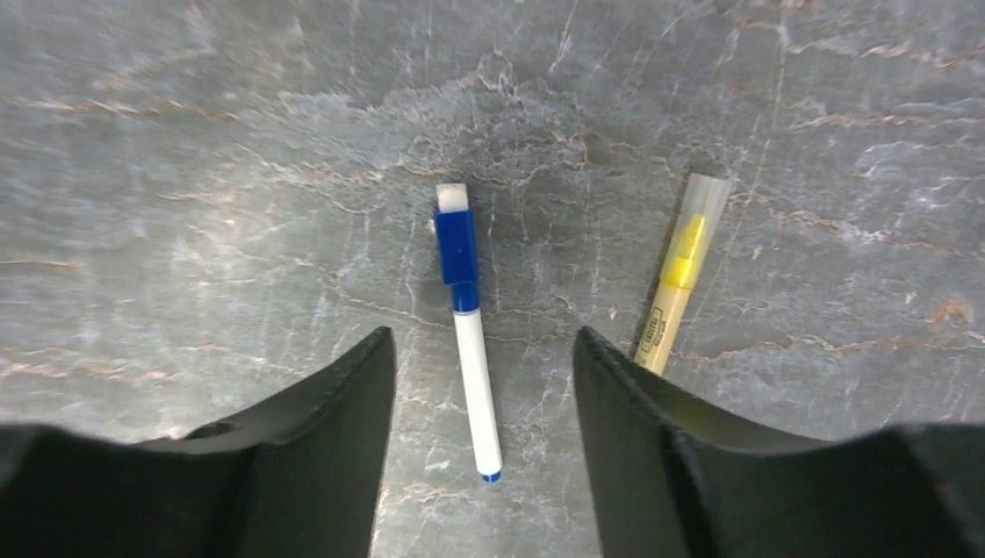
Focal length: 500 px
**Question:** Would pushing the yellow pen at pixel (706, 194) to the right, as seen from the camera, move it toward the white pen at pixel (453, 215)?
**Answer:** no

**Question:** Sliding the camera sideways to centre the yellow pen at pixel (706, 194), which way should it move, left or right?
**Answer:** right

